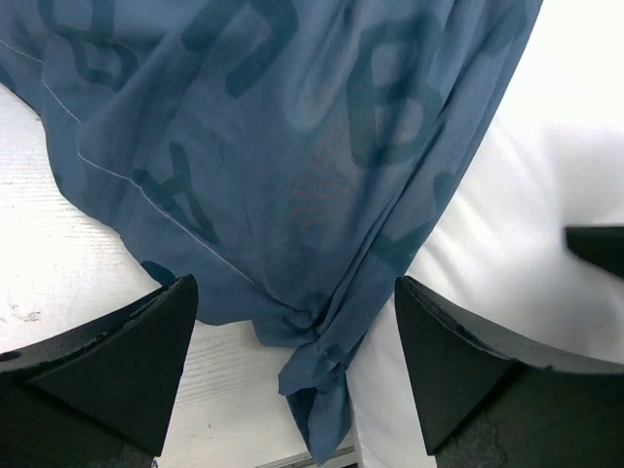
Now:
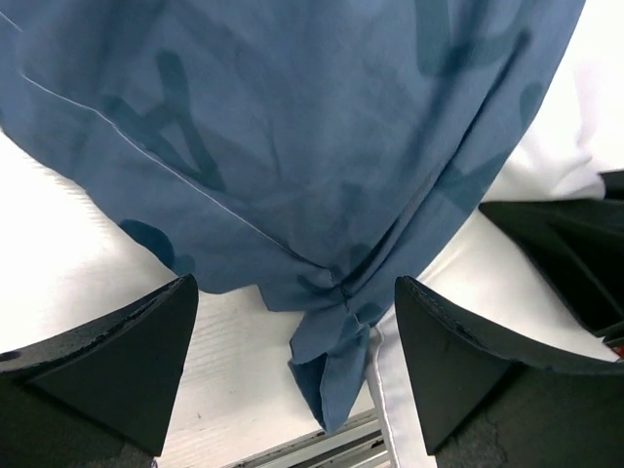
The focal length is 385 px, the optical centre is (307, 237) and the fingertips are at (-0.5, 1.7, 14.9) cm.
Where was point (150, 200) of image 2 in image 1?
[165, 247]
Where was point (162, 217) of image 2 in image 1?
[172, 261]
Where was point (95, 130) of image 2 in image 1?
[128, 193]
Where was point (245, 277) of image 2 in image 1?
[237, 314]
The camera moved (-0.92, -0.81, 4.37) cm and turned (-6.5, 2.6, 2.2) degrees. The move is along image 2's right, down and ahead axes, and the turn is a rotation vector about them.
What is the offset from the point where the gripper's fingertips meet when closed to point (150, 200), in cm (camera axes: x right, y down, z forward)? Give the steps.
Same point in image 1: (165, 247)
Lens distortion: small
With the camera's turn undone = (165, 247) rotated by (6.5, -2.6, -2.2) degrees = (144, 209)
Shift in y = 209 - 200 = 9 px, too small to triangulate
Estimated depth ≈ 18.4 cm
Right of the camera = (x - centre x) × depth / focal length = (150 - 307) × 18.4 / 385 = -7.5 cm
Down from the camera = (y - centre y) × depth / focal length = (200 - 237) × 18.4 / 385 = -1.8 cm
From the fingertips = (right, down, depth) - fingertips = (-7.5, -1.8, 18.4) - (-0.5, 1.7, 14.9) = (-7.0, -3.5, 3.5) cm
If I closed now, would that point be between the fingertips? no
